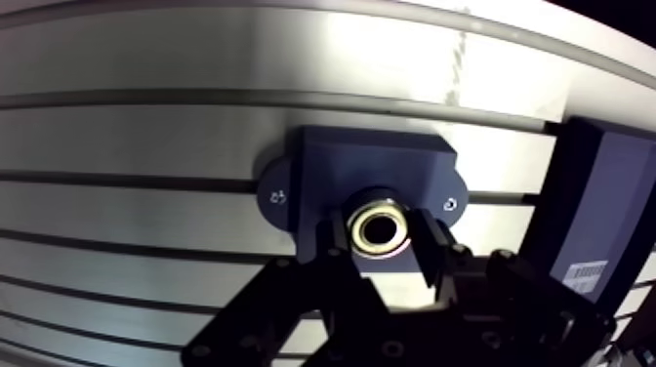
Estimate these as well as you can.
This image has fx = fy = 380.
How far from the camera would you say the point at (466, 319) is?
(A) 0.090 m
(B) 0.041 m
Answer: A
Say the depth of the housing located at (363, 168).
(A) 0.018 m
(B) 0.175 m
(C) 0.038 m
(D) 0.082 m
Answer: B
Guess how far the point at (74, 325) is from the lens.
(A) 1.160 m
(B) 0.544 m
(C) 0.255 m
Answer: C
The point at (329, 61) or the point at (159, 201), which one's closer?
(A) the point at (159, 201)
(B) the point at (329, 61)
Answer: B
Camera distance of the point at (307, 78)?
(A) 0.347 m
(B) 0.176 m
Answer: B
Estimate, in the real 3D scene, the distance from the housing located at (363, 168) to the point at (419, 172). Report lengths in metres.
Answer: 0.028 m.
